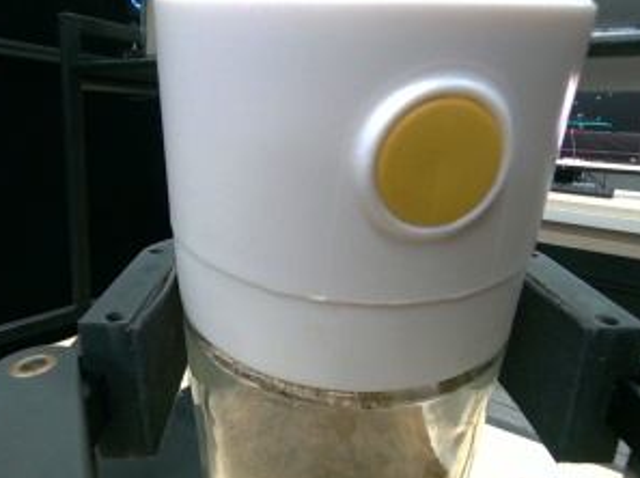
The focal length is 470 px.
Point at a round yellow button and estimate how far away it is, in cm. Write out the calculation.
Location: (440, 147)
Edge pixels: (439, 97), (439, 225)
Span in pixels = 225 - 97 = 128 px
Real span ~ 1.5 cm
Distance = focal length * real span / span in pixels = 470 * 1.5 / 128 = 5.5 cm
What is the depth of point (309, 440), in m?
0.070
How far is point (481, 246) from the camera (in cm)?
6.1
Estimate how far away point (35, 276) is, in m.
1.179
